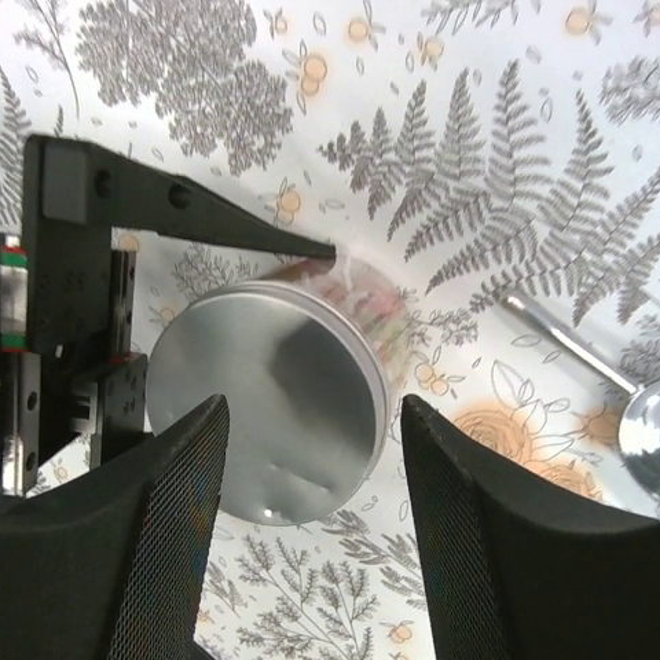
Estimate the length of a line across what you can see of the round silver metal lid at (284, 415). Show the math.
Physical span ≈ 8.1 cm
Edge pixels: (191, 307), (352, 494)
Span in pixels = √((352 − 191)² + (494 − 307)²) = 247 px
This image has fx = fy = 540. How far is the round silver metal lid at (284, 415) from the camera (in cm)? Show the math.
Depth = focal length × physical span / span in pixels = 540 × 8.1 / 247 = 17.7 cm
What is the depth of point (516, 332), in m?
0.248
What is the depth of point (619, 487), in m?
0.254
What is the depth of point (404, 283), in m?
0.255
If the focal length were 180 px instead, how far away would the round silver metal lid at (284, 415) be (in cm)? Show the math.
Depth = focal length × physical span / span in pixels = 180 × 8.1 / 247 = 5.9 cm
